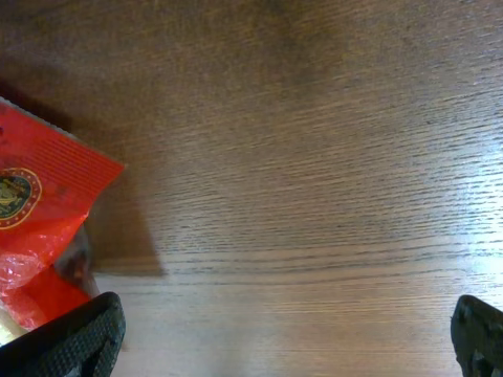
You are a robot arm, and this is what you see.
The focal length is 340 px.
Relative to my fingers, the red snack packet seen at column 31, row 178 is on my left.
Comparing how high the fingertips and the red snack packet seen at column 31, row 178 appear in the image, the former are lower.
